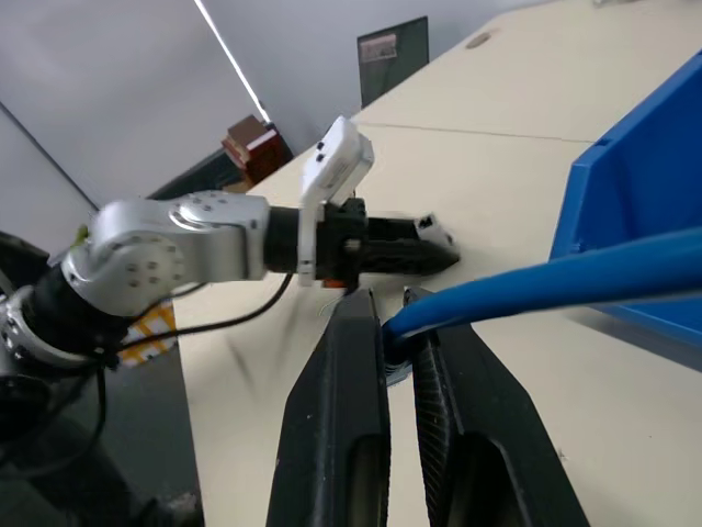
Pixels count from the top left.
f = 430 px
Estimate the camera's range to the coupler at pixel (436,230).

12.2 in.

What is the depth value of pixel (482,253)?

12.1 in.

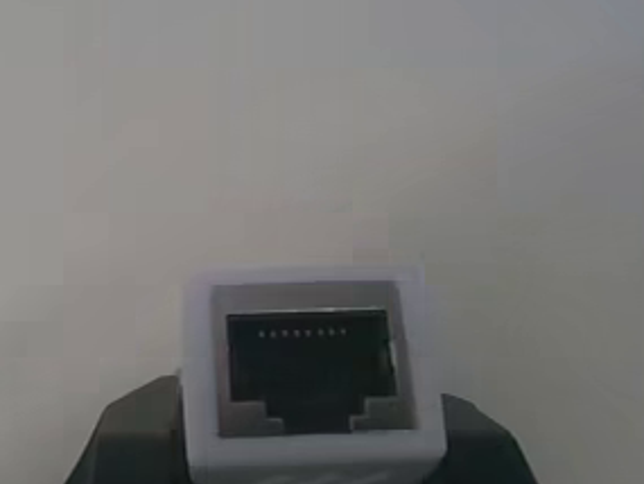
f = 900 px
Estimate the camera's range to pixel (523,480).

2.9 in.

What is the depth value of the white coupler at pixel (310,372)?

2.9 in.

